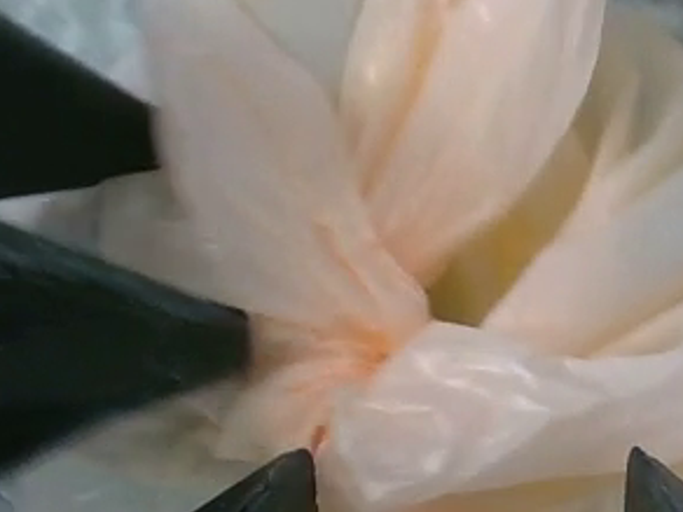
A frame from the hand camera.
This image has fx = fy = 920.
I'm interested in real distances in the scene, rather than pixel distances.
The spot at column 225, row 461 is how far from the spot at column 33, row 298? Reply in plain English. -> The vector from the spot at column 33, row 298 to the spot at column 225, row 461 has a length of 56mm.
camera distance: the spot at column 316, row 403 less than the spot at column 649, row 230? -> yes
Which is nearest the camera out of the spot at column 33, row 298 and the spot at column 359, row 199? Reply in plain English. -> Weighing the spot at column 33, row 298 against the spot at column 359, row 199 for camera distance, the nearer is the spot at column 33, row 298.
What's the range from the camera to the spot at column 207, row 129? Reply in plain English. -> From the lens, the spot at column 207, row 129 is about 189mm away.
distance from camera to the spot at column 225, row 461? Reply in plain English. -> Relative to the camera, the spot at column 225, row 461 sits at a depth of 181mm.
